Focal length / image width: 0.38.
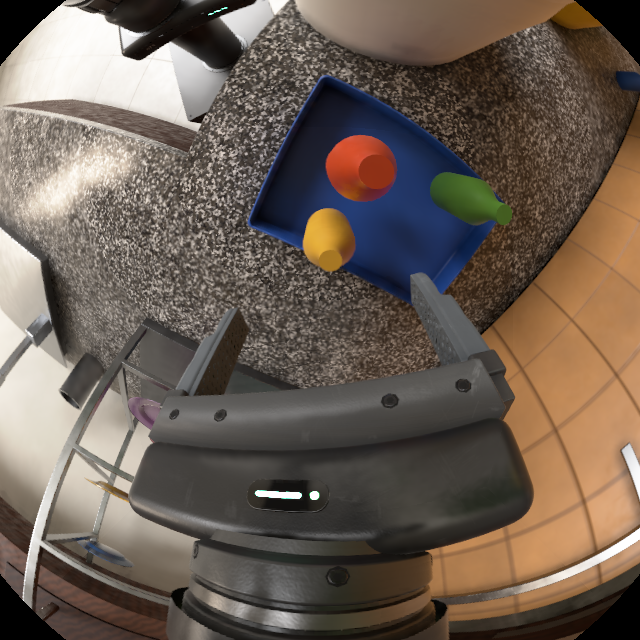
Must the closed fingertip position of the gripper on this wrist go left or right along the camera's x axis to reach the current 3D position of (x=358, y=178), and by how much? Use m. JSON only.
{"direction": "right", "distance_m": 0.027}

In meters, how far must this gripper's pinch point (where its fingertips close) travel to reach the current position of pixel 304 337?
0.401

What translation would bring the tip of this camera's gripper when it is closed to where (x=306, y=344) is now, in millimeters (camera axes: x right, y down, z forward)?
(-33, 66, 409)

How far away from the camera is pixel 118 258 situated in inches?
16.58

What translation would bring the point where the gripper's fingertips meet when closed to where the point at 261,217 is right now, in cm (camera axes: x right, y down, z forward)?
(-10.2, -16.4, 23.1)

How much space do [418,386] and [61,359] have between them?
3.933 ft

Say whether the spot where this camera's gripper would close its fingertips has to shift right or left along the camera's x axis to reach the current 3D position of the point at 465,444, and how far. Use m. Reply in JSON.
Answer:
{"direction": "right", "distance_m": 0.030}

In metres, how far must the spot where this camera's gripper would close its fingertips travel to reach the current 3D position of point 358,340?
0.412

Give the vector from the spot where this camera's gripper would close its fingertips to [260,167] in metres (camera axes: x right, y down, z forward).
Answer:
(-0.098, -0.236, 0.183)

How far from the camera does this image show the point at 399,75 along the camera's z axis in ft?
0.762

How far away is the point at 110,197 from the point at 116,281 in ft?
0.694

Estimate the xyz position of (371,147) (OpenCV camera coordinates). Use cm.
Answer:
(4.5, -14.9, 17.4)

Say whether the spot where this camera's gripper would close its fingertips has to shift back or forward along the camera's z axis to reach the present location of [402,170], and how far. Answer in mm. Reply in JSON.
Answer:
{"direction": "forward", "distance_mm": 177}

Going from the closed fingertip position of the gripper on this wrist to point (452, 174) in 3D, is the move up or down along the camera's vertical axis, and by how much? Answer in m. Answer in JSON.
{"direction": "up", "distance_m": 0.186}

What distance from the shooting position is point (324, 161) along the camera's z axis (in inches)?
12.96

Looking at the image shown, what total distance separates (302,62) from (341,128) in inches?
5.32

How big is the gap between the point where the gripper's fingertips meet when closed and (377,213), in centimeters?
29.6

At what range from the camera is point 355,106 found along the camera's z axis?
27.1 cm

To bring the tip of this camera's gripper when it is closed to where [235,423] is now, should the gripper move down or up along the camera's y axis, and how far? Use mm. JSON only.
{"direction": "down", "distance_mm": 40}

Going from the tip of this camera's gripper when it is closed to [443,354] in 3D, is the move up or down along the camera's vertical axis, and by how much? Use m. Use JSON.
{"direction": "down", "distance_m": 0.025}
